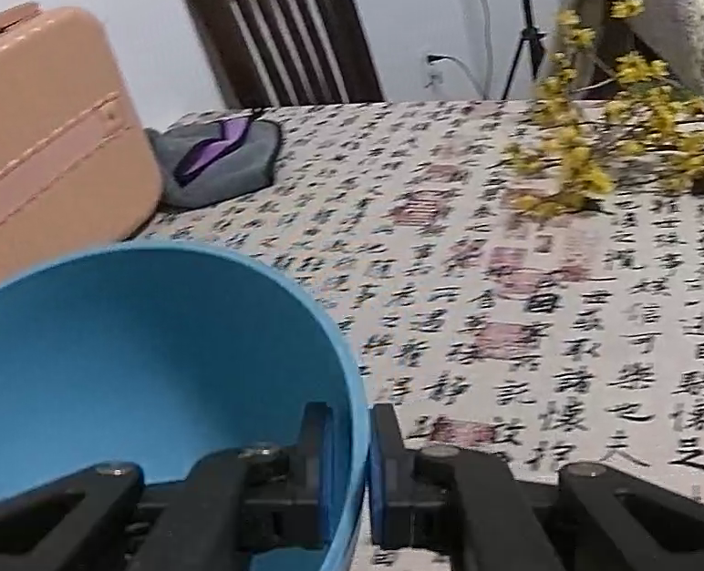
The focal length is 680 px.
viewer distance to point (165, 84) - 35.9in
extra depth of point (614, 393) over point (27, 280) - 7.5in
camera depth of point (273, 433) - 7.4in
lens-to-point (434, 28) distance - 67.8in
real distance point (27, 280) to point (298, 279) - 14.3in
nearest pick (point (481, 358), point (298, 279)) - point (481, 358)
